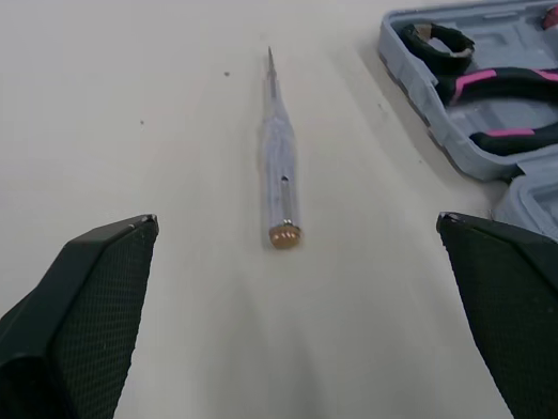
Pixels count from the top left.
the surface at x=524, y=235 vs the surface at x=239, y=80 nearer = the surface at x=524, y=235
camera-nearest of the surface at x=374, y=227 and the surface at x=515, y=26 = the surface at x=374, y=227
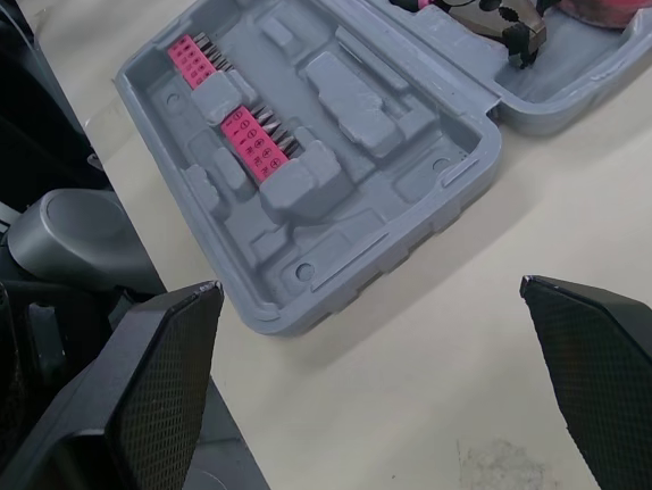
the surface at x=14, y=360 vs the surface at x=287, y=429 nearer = the surface at x=287, y=429
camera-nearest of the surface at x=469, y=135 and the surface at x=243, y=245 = the surface at x=469, y=135
